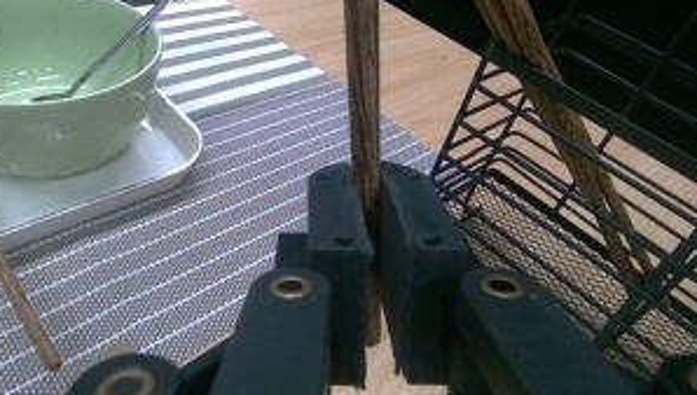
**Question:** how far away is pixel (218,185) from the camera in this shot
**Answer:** 28.6 centimeters.

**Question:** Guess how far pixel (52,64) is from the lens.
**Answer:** 28.2 centimeters.

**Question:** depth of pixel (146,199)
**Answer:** 26.4 centimeters.

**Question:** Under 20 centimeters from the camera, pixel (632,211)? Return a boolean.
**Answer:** False

